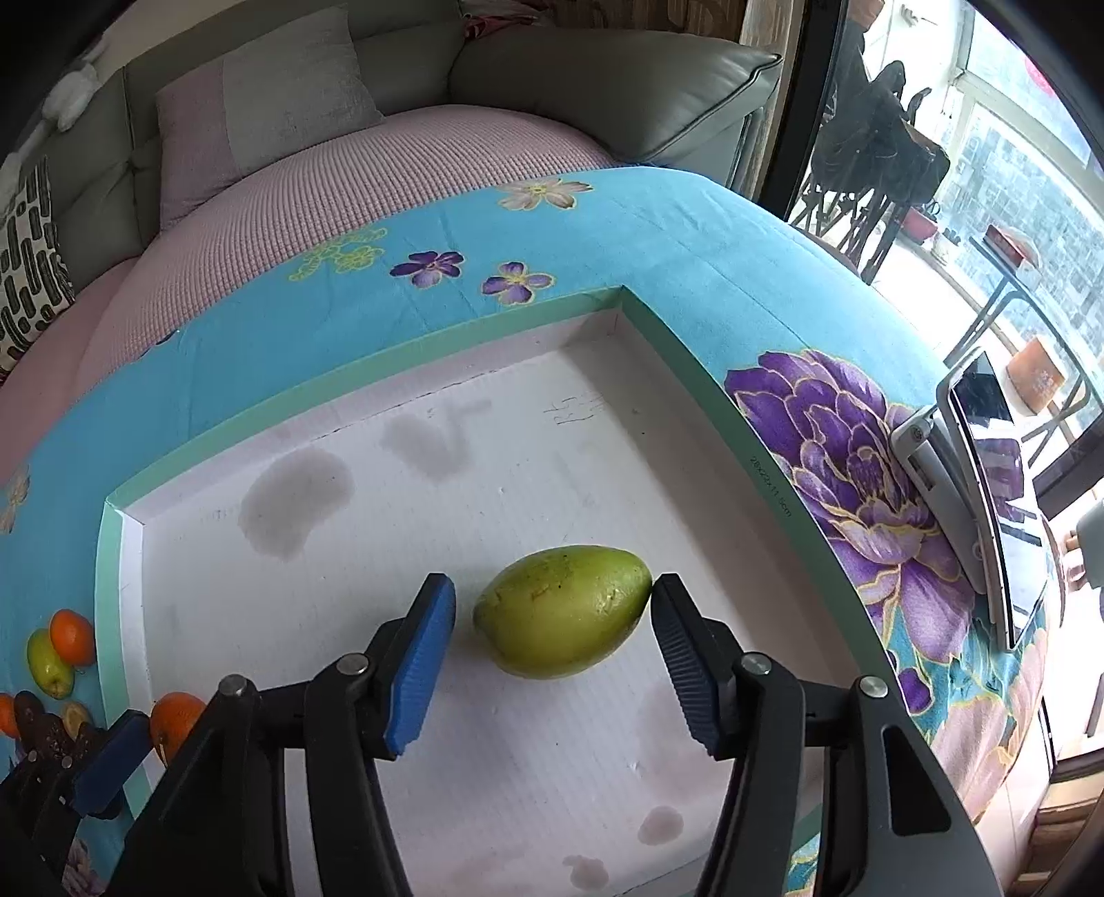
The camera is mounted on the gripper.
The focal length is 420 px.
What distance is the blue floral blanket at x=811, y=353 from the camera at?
The camera is 0.204 meters from the blue floral blanket at x=811, y=353.

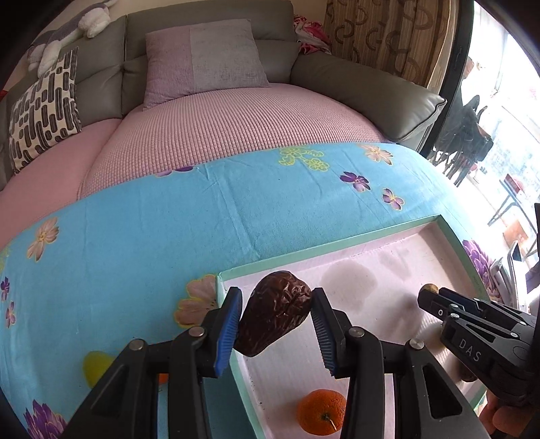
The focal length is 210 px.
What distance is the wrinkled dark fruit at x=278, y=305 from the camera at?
The camera is 0.105 meters from the wrinkled dark fruit at x=278, y=305.

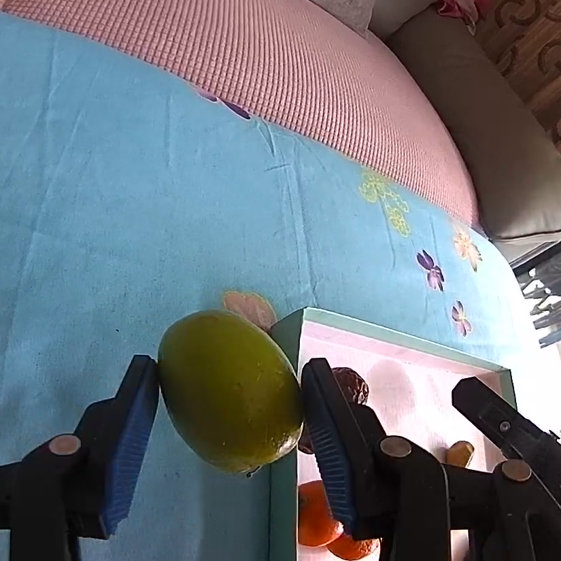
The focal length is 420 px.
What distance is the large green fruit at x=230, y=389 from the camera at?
The camera is 0.107 meters from the large green fruit at x=230, y=389.

